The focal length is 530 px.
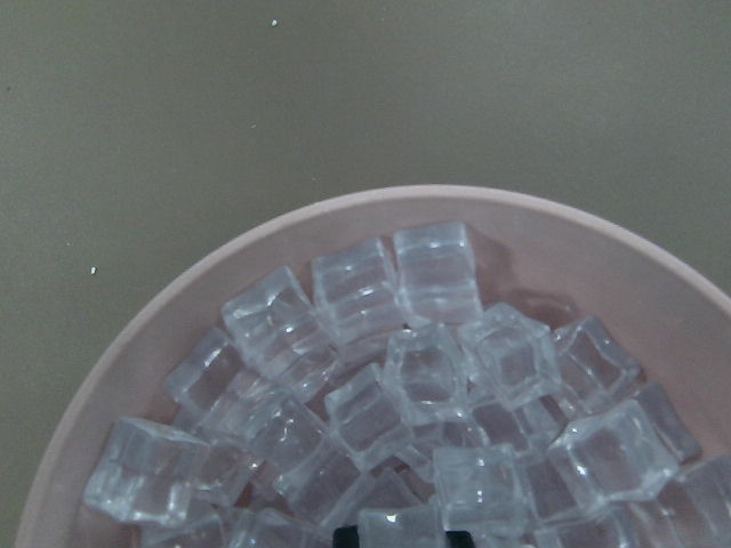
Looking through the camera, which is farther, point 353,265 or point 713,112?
point 713,112

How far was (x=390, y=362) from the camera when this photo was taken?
165mm

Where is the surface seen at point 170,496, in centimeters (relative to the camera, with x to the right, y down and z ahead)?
(-5.4, 6.0, 14.6)

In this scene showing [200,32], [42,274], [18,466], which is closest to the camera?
[18,466]

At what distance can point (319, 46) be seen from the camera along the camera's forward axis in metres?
0.274

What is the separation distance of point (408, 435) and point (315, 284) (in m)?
0.055

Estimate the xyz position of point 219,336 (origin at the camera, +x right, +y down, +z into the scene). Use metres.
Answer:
(-0.044, 0.018, 0.159)

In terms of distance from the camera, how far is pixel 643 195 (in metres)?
0.240

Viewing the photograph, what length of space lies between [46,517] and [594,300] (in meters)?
0.157

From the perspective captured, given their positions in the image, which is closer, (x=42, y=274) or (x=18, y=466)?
(x=18, y=466)

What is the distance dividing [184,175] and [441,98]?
132 millimetres

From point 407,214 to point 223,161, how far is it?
14.5 cm

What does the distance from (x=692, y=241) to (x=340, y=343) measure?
170 mm

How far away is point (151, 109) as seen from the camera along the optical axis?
0.892 ft

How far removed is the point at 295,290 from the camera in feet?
0.520

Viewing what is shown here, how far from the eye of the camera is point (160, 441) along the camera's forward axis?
144 millimetres

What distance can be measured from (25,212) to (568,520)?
271mm

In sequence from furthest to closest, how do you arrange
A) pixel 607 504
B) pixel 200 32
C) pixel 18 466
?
pixel 200 32 > pixel 18 466 > pixel 607 504

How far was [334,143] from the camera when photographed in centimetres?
25.9

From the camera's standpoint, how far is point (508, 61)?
264mm

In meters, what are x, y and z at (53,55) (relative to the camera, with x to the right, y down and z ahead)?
(-0.169, -0.120, 0.286)

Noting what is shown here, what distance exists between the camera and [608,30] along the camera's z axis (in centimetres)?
26.4

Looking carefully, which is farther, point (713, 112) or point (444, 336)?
point (713, 112)
